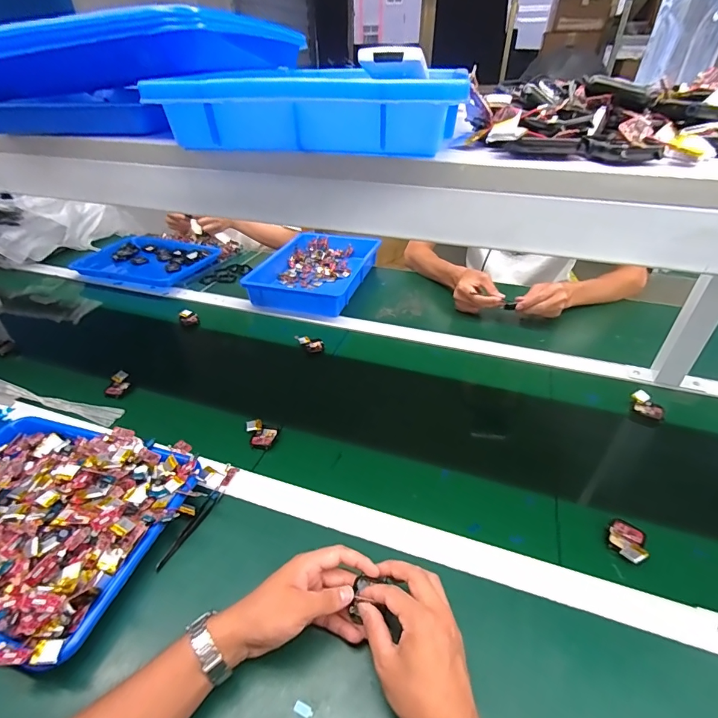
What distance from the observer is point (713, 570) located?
0.45 meters

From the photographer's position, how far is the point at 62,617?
1.278 feet

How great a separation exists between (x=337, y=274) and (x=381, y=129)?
0.77 meters

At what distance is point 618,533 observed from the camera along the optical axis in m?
0.49

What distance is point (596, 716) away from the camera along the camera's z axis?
35.8 centimetres

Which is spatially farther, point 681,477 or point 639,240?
point 681,477

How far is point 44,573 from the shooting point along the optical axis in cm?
41.0

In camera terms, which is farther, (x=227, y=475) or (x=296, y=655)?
(x=227, y=475)

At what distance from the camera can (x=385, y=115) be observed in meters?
0.26

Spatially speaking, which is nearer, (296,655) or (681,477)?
(296,655)

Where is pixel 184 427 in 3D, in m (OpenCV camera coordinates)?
(-0.305, 0.120, 0.708)

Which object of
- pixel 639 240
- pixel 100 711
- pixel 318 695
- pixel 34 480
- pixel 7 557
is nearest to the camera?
pixel 639 240

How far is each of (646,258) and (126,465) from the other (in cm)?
58.5

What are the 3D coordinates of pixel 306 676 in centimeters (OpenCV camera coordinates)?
(-4.9, 30.1, 38.4)

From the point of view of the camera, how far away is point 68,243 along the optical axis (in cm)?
113.3

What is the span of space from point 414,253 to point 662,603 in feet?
2.75

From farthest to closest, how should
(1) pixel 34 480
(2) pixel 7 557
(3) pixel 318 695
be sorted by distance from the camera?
(1) pixel 34 480, (2) pixel 7 557, (3) pixel 318 695

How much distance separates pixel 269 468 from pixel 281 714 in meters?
0.28

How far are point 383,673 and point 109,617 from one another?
0.29 m

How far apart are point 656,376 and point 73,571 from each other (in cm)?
86.3

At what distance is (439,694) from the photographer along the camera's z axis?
0.32 meters

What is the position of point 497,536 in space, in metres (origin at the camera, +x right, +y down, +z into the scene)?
(0.168, 0.216, 0.494)

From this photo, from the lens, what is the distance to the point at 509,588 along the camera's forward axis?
0.44 meters
